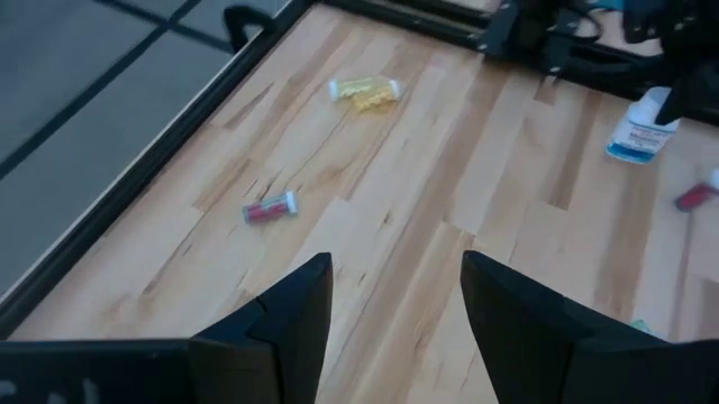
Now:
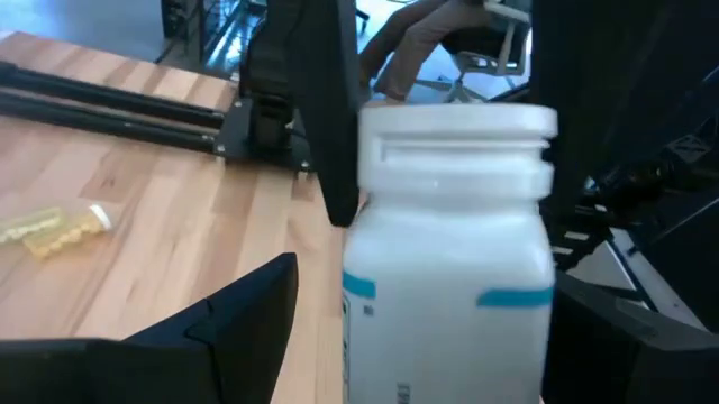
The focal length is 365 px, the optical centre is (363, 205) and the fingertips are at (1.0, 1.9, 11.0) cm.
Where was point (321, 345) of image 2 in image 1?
[526, 225]
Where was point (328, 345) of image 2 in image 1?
[531, 227]
